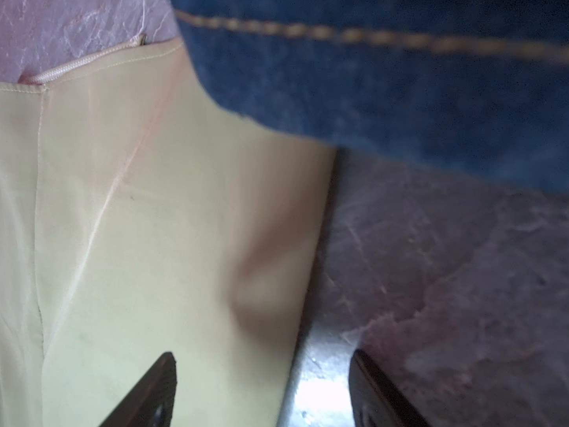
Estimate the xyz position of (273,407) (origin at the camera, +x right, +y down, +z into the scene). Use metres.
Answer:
(-0.005, 0.079, 0.115)

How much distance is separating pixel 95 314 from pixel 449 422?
0.181 meters

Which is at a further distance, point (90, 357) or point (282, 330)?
point (90, 357)

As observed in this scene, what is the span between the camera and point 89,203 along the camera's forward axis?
16.1cm

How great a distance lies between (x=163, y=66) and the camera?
0.441ft

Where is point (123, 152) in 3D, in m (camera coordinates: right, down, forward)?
(-0.094, -0.034, 0.147)

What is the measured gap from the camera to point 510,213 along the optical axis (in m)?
0.080

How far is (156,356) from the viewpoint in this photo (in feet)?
0.446

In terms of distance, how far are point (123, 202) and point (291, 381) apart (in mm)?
122

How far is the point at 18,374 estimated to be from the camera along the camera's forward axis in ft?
0.735

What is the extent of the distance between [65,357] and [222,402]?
134 mm

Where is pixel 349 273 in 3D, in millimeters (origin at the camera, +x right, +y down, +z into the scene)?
(23, 20, 100)

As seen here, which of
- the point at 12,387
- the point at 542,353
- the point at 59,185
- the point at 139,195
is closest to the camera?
the point at 542,353

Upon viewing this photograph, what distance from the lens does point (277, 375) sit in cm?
11.4

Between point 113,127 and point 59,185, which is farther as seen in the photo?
point 59,185

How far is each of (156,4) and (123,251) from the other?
0.127m

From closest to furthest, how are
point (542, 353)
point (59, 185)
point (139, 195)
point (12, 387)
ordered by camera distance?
point (542, 353) → point (139, 195) → point (59, 185) → point (12, 387)

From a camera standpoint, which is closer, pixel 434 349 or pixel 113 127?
pixel 434 349

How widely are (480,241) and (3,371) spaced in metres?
0.407

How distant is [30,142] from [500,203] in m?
0.312

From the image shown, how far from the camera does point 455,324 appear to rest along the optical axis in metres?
0.087

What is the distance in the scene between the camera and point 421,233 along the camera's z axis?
90 millimetres

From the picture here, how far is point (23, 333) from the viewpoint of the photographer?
0.702 feet
